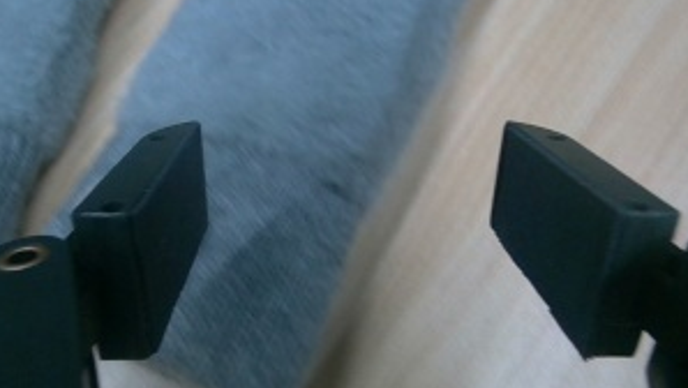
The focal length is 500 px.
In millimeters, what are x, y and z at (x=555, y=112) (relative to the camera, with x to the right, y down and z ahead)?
(73, -29, 176)

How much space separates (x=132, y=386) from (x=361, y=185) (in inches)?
3.49

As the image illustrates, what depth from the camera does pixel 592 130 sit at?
0.566ft

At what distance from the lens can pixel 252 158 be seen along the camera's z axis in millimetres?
158

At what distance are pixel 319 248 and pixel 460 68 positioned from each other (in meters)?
0.086

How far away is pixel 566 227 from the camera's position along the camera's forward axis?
85 mm

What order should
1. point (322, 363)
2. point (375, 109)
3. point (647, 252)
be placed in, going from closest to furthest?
point (647, 252)
point (322, 363)
point (375, 109)

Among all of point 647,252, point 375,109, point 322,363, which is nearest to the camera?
point 647,252

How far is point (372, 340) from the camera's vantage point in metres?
0.146

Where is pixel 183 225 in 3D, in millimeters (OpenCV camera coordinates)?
(-29, 6, 90)

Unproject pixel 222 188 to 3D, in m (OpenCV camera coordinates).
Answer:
(-0.038, -0.002, 0.155)

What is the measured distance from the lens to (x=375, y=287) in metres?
0.152

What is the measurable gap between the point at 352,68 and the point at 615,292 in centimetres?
11.5

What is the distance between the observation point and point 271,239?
0.149 m

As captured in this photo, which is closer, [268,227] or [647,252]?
[647,252]

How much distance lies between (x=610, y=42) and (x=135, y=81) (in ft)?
0.581

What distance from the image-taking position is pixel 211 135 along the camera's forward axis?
0.163m

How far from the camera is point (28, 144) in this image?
0.148 metres

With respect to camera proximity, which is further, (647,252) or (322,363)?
(322,363)

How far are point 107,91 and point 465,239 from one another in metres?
0.137

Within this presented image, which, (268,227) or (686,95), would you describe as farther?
(686,95)

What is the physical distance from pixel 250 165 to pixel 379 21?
6.9 centimetres

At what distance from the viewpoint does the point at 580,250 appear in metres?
0.081
